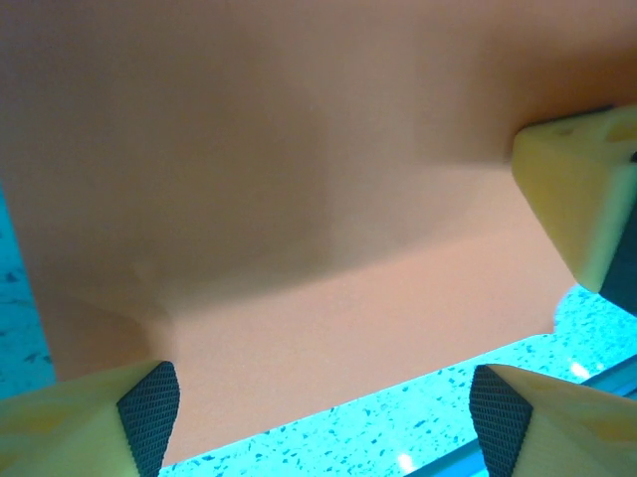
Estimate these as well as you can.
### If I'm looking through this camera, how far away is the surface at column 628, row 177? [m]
Around 0.071 metres.

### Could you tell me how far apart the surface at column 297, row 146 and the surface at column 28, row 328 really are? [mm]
Around 72 millimetres.

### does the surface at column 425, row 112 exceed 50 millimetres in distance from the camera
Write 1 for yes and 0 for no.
1

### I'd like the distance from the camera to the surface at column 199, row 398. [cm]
Around 11.0 centimetres.

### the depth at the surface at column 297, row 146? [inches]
Around 3.7 inches.

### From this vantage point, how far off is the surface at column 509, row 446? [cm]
Around 7.7 centimetres.

